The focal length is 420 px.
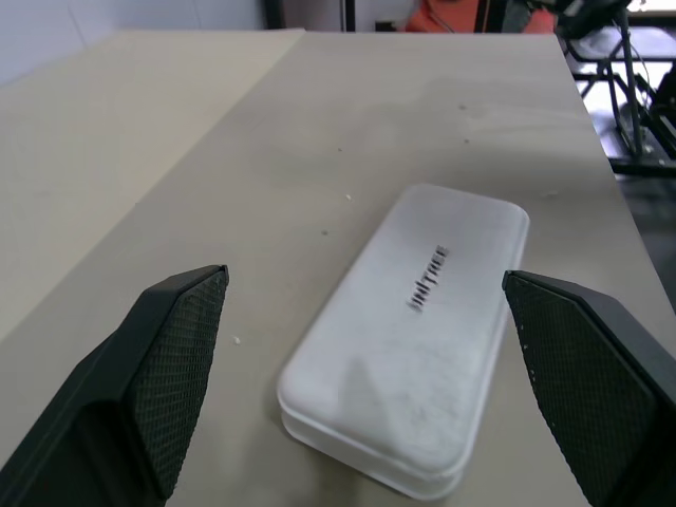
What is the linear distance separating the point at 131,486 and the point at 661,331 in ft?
0.878

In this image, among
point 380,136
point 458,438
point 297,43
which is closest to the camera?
point 458,438

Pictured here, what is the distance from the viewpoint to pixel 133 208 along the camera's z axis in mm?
359

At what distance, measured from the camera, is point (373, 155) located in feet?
1.252

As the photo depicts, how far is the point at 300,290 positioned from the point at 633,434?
0.215 meters

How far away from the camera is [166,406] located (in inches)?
2.65

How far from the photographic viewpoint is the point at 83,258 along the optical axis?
12.47 inches

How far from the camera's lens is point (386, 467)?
0.164 meters

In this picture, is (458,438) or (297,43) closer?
(458,438)

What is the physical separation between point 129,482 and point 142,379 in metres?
0.017

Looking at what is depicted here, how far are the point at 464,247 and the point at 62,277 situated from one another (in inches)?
11.15

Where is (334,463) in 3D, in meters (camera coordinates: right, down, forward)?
(-0.002, 0.094, 0.188)

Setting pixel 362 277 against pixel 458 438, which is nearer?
pixel 458 438

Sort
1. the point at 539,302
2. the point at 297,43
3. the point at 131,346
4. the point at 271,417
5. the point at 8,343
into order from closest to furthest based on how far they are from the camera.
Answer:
1. the point at 131,346
2. the point at 539,302
3. the point at 271,417
4. the point at 8,343
5. the point at 297,43

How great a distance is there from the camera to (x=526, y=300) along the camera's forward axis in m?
0.093

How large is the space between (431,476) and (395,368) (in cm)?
4.5

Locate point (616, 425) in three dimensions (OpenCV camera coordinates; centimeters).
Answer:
(4.3, 2.7, 6.4)

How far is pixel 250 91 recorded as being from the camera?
0.523 meters

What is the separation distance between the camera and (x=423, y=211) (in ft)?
0.889

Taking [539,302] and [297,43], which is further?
[297,43]

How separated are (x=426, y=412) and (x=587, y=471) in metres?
0.101

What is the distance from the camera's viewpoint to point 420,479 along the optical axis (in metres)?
0.158

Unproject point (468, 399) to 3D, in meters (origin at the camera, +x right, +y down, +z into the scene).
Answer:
(0.053, 0.059, 0.170)
